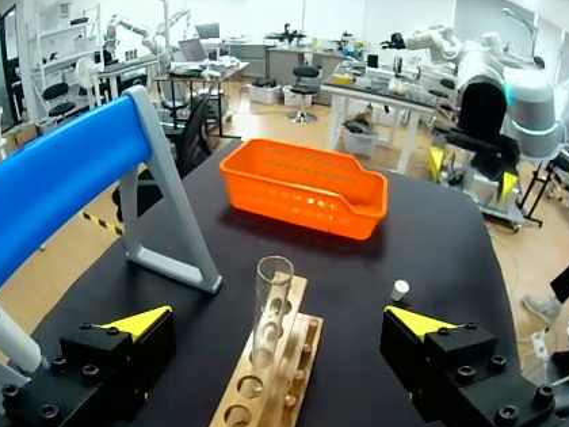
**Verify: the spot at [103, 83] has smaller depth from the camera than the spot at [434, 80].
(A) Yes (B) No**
(A)

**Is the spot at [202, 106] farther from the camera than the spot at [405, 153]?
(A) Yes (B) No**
(B)

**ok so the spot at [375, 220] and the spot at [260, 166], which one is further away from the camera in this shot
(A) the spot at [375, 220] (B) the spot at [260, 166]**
(B)

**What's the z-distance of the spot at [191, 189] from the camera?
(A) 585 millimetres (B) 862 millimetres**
(A)

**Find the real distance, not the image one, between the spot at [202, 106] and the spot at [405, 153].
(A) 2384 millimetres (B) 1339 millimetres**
(B)

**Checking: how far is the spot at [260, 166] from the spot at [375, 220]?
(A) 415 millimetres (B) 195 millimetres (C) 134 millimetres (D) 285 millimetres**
(D)

